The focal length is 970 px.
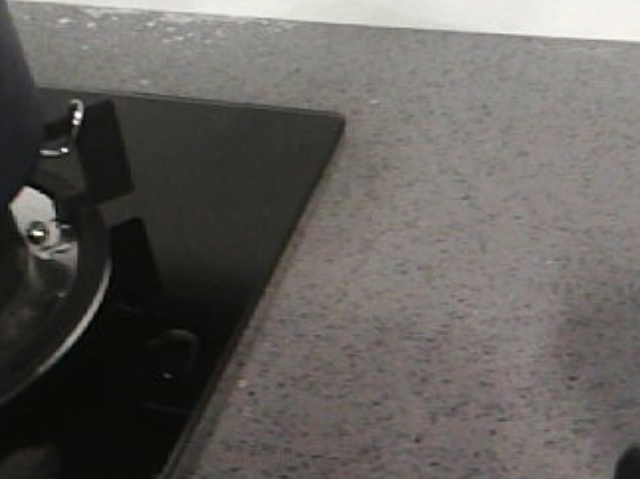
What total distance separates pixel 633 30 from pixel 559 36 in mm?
38

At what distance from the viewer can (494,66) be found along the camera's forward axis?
20.54 inches

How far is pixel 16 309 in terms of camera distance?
38.9 cm

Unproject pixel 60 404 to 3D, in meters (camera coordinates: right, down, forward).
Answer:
(-0.095, 0.061, 0.360)

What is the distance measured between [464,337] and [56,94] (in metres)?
0.275

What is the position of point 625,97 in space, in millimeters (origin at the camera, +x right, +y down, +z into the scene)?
(154, -71, 491)

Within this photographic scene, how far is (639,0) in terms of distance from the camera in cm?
51.4

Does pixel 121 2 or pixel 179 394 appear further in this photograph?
pixel 121 2

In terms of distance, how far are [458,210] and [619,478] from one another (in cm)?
32.6

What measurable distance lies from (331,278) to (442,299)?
0.158 feet

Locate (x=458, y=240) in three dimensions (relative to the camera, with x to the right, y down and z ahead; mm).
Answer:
(60, 0, 421)

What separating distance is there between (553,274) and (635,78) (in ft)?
0.508

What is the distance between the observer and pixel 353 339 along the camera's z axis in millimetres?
382

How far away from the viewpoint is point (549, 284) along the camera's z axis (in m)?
0.397

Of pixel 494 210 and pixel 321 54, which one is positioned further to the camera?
pixel 321 54

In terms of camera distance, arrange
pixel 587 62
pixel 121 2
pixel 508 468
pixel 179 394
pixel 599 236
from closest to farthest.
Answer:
pixel 508 468
pixel 179 394
pixel 599 236
pixel 587 62
pixel 121 2

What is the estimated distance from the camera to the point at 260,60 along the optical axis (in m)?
0.545

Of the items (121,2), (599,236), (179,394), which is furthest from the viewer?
(121,2)

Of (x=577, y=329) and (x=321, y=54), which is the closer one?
(x=577, y=329)

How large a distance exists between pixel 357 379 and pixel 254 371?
40mm

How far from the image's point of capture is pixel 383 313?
39.0 cm

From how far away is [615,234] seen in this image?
41.6cm

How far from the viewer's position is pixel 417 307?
392 mm
